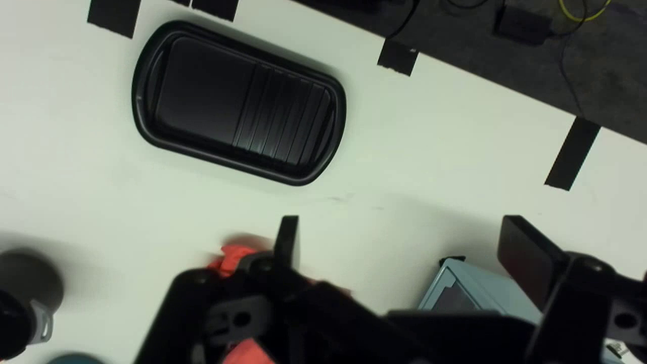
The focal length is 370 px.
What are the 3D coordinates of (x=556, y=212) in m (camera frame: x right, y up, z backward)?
(0.379, -0.047, -0.605)

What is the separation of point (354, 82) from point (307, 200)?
0.177 m

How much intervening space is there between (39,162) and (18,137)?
3.6 centimetres

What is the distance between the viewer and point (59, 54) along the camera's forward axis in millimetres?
426

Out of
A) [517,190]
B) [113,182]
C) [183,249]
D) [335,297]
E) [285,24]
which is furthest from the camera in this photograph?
[517,190]

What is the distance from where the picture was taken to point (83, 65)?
0.433 meters

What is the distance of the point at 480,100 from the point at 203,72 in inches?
14.52

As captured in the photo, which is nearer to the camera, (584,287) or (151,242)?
(584,287)

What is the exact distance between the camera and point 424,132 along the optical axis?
0.522 meters

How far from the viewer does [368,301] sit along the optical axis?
61.3cm

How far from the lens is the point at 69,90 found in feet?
1.445

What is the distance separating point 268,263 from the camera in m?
0.117

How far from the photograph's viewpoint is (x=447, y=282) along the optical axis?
1.835 ft

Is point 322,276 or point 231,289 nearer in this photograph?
point 231,289

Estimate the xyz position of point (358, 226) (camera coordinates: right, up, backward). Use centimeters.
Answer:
(5.1, -6.4, -56.2)

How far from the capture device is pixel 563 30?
122.7 cm

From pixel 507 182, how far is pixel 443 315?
54.0cm
